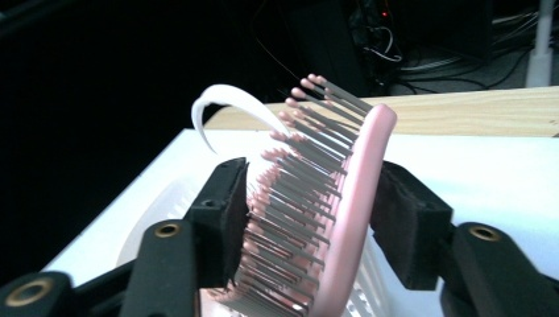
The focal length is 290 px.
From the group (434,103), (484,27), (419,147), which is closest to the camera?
(419,147)

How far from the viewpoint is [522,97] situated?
11.25 inches

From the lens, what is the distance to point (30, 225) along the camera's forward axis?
81.3 centimetres

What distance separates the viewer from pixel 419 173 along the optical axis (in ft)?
0.818

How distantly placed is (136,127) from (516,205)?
1.045 metres

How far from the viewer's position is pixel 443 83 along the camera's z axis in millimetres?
1426

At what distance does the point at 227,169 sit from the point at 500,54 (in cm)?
179.5

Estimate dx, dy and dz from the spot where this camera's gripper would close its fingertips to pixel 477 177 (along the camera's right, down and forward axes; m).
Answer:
(0.147, 0.009, 0.110)

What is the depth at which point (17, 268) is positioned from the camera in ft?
2.632

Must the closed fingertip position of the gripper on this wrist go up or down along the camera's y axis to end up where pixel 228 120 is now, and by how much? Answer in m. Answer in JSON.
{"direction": "up", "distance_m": 0.075}

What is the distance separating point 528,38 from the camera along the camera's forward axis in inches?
55.24

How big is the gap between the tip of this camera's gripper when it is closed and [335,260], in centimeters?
4.4

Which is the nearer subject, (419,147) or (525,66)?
(419,147)

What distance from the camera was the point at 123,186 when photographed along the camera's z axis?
0.983 meters

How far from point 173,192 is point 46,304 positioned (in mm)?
179

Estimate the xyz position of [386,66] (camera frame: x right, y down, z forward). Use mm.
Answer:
(555, -471, 1469)

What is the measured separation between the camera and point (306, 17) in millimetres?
1148

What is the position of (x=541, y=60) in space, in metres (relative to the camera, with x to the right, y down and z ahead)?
(1.169, -0.438, 1.272)

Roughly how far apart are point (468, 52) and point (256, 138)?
4.677 ft

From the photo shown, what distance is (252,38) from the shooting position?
4.008ft

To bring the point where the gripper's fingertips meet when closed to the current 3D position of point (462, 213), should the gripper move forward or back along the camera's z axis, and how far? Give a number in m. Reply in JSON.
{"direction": "forward", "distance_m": 0.095}

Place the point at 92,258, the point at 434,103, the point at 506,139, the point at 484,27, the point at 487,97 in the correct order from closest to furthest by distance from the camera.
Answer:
1. the point at 506,139
2. the point at 487,97
3. the point at 434,103
4. the point at 92,258
5. the point at 484,27

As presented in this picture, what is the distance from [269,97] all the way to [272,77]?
0.092 metres

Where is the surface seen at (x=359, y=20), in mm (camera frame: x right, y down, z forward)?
(376, -645, 1336)

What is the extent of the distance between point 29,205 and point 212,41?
0.838 metres

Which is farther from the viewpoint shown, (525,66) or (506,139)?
(525,66)

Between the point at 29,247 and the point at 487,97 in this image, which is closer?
the point at 487,97
